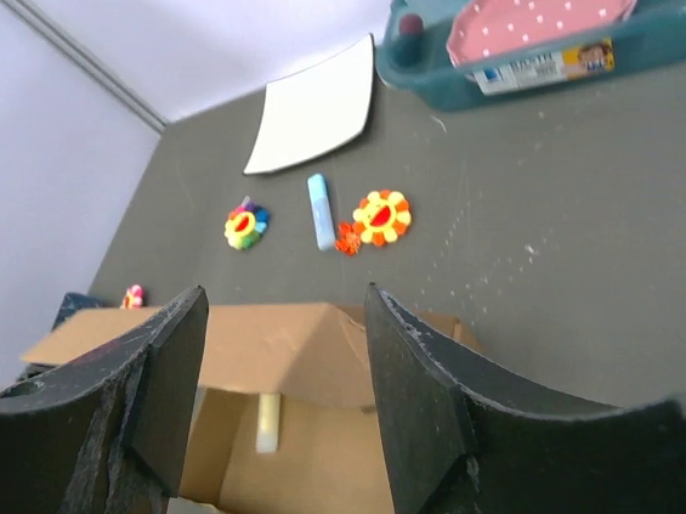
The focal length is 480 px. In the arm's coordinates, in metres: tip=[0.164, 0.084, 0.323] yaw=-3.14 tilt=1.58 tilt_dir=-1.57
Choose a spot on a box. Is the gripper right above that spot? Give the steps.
Box: at (299, 351)
Where the gripper would land: (530, 487)
Offset right in the image: about -0.040 m
Offset up in the image: about 0.019 m
Image right, in the arm's axes = (cos(yaw), sin(yaw)) = (cos(-3.14), sin(-3.14)) = (-1.000, -0.002)
Image up, in the arm's axes = (-sin(yaw), cos(yaw)) = (0.002, -1.000)
Move = offset right * image right + offset up * image up = -0.040 * (-1.000, -0.002) + 0.019 * (0.002, -1.000) = (0.040, -0.019) m
New position = tip + move = (0.164, 0.084) + (0.040, -0.019) = (0.204, 0.065) m
Length of the move = sqrt(0.040^2 + (-0.019)^2) = 0.044 m
Lined up (within 0.02 m)? 0.044 >= 0.02, so no
